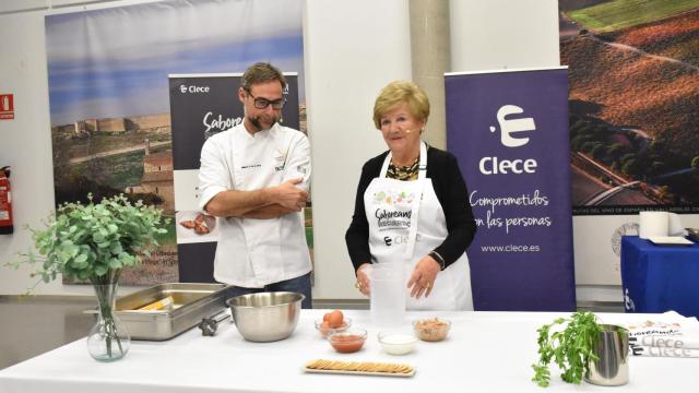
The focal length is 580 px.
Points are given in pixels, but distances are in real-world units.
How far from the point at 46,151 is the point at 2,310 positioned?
5.40 ft

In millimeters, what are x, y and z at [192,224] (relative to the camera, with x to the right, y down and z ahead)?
(-1128, 200, 4184)

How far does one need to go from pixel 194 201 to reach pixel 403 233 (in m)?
2.24

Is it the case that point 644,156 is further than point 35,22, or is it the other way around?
point 35,22

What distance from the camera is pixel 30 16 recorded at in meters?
5.68

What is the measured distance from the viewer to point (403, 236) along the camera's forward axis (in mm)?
2355

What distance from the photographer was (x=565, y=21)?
4.34 metres

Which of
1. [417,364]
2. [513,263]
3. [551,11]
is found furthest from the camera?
[551,11]

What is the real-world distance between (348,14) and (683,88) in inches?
101

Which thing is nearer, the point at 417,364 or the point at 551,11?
the point at 417,364

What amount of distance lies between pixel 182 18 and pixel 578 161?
11.7ft

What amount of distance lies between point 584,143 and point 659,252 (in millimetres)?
1338

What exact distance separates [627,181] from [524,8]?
1511 mm

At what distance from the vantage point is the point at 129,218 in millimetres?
1725

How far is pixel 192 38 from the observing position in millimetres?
5199

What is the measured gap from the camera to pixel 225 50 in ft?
16.8

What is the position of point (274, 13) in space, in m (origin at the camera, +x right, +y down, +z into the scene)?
(-0.64, -1.57, 4.97)

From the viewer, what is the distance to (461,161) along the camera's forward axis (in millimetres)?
3783

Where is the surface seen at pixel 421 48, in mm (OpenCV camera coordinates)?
(548, -1133, 4449)

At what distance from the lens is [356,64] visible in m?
4.81

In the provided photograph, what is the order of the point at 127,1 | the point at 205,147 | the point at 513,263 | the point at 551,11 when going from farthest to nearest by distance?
1. the point at 127,1
2. the point at 551,11
3. the point at 513,263
4. the point at 205,147

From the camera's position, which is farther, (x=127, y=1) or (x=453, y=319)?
(x=127, y=1)

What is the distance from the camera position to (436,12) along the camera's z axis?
4.42 meters
